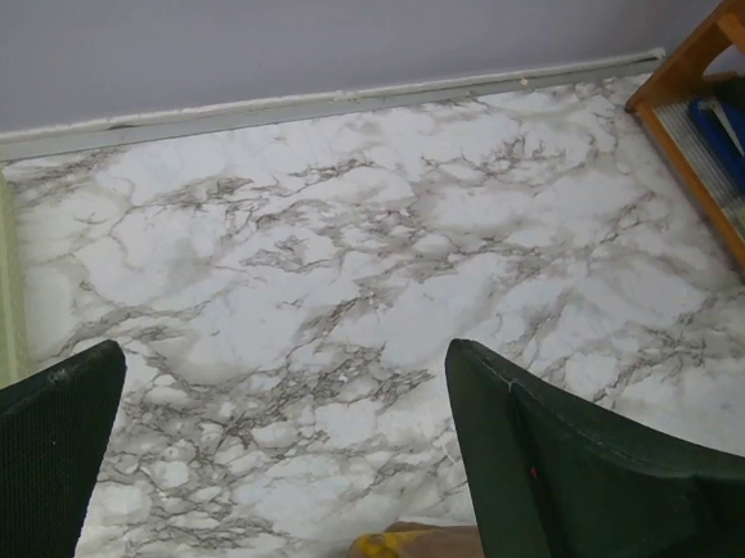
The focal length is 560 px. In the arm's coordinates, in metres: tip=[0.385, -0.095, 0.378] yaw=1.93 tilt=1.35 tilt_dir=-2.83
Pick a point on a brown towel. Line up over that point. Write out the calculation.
Brown towel: pixel (417, 554)
Spot straight below the gripper: (214, 496)
Offset right in the picture: about 0.147 m
Offset up in the picture: about -0.046 m
Picture right, in the arm's axes = (cos(yaw), sin(yaw)) = (cos(1.93), sin(1.93)) = (-0.352, 0.936)
Picture up, in the arm's axes = (-sin(yaw), cos(yaw)) = (-0.936, -0.352)
Move = offset right * picture right + offset up * picture up = 0.147 * (-0.352, 0.936) + (-0.046) * (-0.936, -0.352) = (-0.009, 0.154) m
Target = tip + move = (0.385, -0.095) + (-0.009, 0.154) = (0.376, 0.059) m
Distance to move = sqrt((-0.009)^2 + 0.154^2) = 0.154 m
Lined up to begin with (within 0.02 m)? 0.154 >= 0.02, so no
